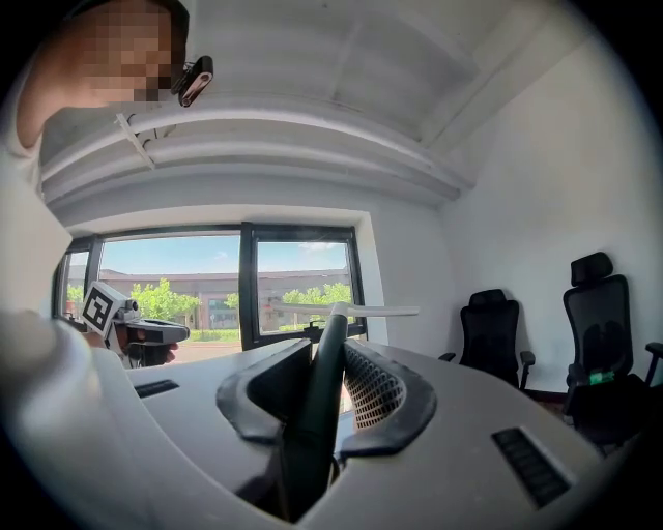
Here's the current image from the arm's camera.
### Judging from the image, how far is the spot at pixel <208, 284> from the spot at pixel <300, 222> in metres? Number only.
0.89

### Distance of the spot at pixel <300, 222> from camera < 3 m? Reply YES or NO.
YES

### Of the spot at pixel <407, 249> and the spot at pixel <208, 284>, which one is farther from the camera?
spot at pixel <407, 249>

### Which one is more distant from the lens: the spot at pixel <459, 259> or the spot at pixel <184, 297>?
spot at pixel <459, 259>

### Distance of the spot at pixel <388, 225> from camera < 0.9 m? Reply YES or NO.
NO

